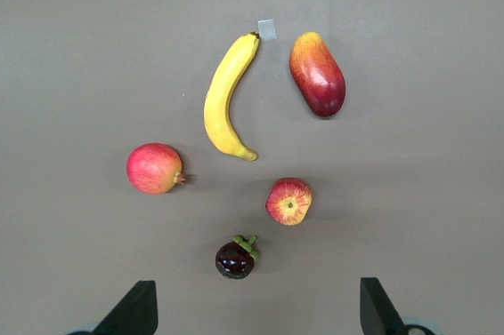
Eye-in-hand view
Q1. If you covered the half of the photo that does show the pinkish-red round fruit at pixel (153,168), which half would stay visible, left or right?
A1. right

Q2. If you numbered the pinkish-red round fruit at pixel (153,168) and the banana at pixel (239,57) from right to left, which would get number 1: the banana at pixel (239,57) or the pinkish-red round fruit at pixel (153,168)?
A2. the banana

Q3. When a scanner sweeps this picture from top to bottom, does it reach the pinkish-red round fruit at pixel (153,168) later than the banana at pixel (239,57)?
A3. yes

